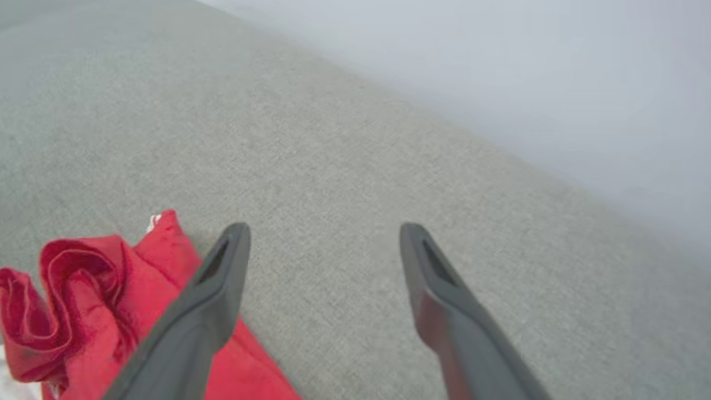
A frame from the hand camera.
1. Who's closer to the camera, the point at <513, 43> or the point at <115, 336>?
the point at <115, 336>
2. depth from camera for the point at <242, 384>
~17.9 cm
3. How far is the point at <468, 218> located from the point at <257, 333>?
~17.6 cm
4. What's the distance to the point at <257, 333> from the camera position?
~21.5 cm
